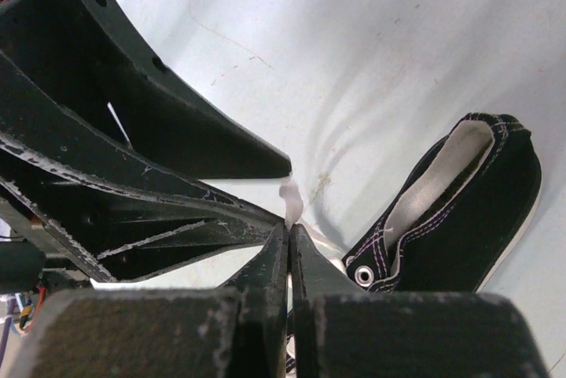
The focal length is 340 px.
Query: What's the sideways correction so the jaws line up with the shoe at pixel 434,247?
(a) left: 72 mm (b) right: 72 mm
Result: b
